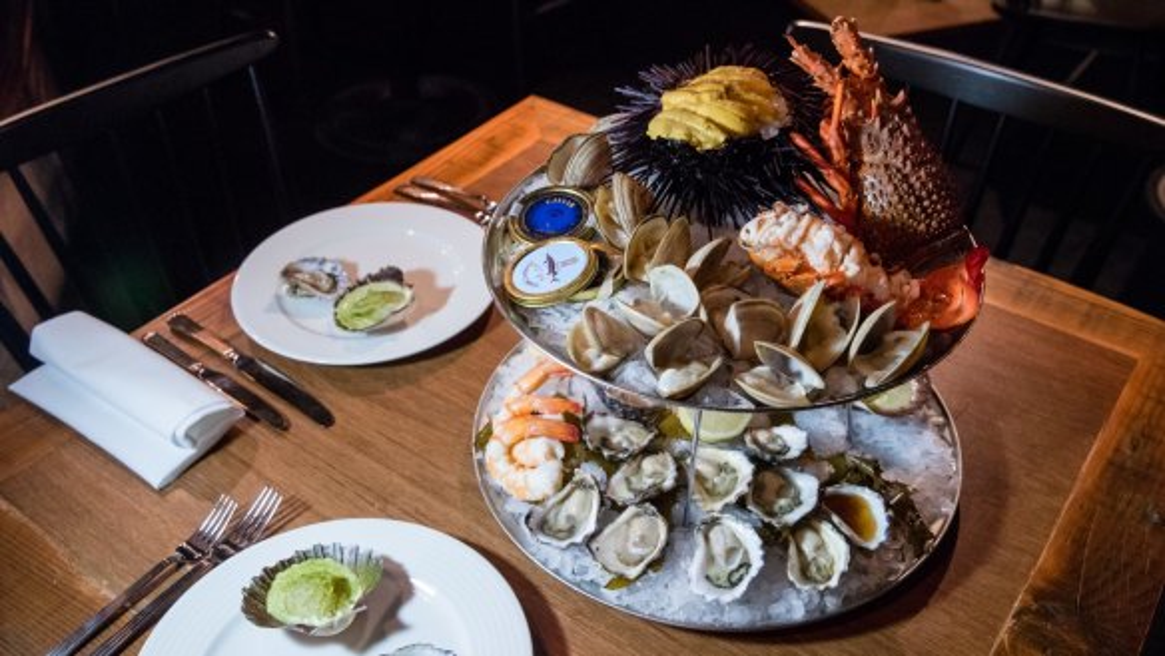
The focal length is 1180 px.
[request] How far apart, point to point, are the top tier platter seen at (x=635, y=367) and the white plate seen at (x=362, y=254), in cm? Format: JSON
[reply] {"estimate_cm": 42.6}
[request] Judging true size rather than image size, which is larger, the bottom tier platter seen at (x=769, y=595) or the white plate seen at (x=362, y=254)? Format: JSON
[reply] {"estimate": "bottom tier platter"}
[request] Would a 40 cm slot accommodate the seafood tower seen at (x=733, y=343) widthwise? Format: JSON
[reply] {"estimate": true}
